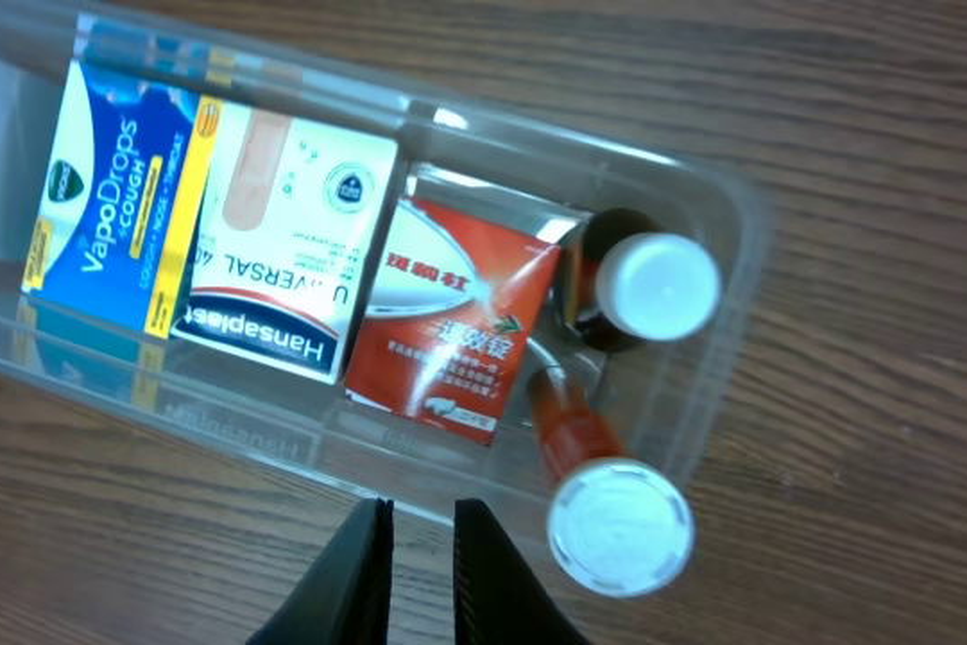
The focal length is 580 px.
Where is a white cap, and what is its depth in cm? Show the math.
Position in the image: (622, 534)
Edge pixels: (559, 488), (681, 569)
Apparent size = √((681 - 559)² + (569 - 488)²) = 146 px
Actual size ≈ 3.6 cm
Distance from the camera = focal length × actual size / apparent size = 580 × 3.6 / 146 = 14.3 cm
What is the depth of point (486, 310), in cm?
23.9
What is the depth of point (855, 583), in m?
0.27
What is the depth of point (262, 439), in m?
0.30
